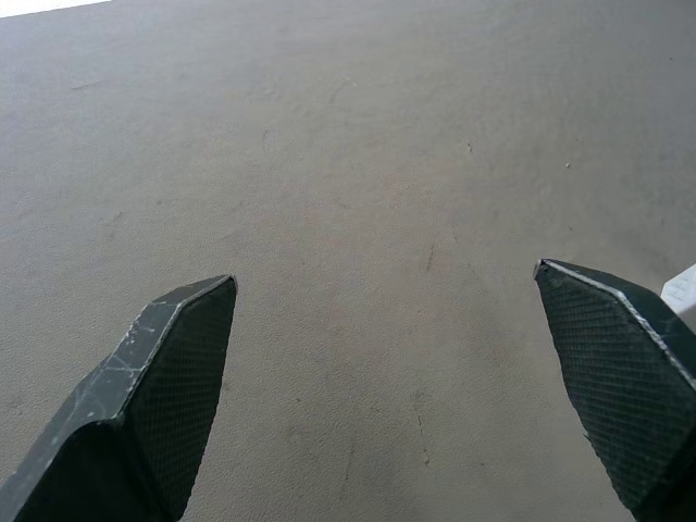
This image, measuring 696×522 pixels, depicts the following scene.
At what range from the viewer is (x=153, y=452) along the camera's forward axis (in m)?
0.06

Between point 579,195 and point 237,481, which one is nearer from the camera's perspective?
point 237,481

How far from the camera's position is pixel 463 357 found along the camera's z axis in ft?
0.39

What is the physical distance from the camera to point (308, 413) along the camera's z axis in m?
0.10

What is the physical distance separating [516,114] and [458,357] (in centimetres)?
12.0

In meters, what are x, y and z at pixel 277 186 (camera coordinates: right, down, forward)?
(-0.025, -0.026, 0.151)

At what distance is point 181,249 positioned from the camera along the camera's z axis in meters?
0.13

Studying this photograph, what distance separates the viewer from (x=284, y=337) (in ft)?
0.38

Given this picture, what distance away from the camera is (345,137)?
0.544ft

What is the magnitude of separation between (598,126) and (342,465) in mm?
176

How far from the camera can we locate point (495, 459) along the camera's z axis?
99 mm

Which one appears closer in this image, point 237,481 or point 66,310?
point 237,481

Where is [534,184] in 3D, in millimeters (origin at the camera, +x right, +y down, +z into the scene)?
(71, -29, 163)

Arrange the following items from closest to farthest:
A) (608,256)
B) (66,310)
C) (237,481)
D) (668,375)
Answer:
(668,375) < (237,481) < (66,310) < (608,256)

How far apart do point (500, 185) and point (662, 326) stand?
105mm

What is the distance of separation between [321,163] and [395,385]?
0.09 metres

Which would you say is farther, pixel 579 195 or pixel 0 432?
pixel 579 195

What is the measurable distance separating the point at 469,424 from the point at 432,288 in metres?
0.04

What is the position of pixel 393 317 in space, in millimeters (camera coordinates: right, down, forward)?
(13, 16, 126)

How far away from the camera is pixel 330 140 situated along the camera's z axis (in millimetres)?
164

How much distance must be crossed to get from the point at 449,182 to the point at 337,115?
0.171 feet

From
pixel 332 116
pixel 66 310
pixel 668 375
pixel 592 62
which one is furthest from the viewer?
pixel 592 62

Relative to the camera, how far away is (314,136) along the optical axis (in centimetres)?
16.5
